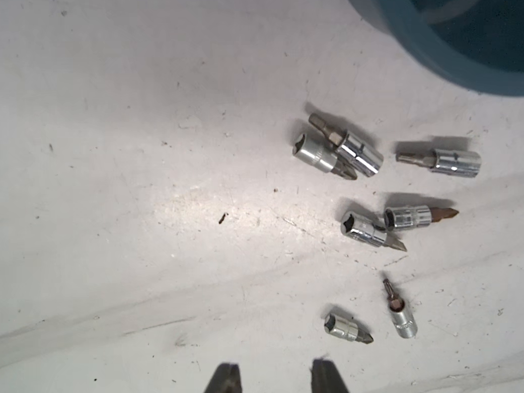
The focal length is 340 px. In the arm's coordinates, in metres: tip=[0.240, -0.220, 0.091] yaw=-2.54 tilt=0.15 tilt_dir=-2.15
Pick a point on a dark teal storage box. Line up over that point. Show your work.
Dark teal storage box: pixel (520, 15)
Where the gripper would land: (234, 224)
Error right in the image ≈ 0.090 m
Error up in the image ≈ 0.086 m
Image right, in the arm's axes = (cos(yaw), sin(yaw)) = (cos(-2.54), sin(-2.54)) = (-0.824, -0.566)
Image up, in the arm's axes = (-sin(yaw), cos(yaw)) = (0.566, -0.824)
Move = error right × image right + error up × image up = 0.090 × (-0.824, -0.566) + 0.086 × (0.566, -0.824) = (-0.025, -0.122) m
New position = tip + move = (0.240, -0.220) + (-0.025, -0.122) = (0.215, -0.342) m
Distance to move = √((-0.025)² + (-0.122)²) = 0.125 m
Lined up before moving (within 0.02 m)? 0.125 ≥ 0.02, so no
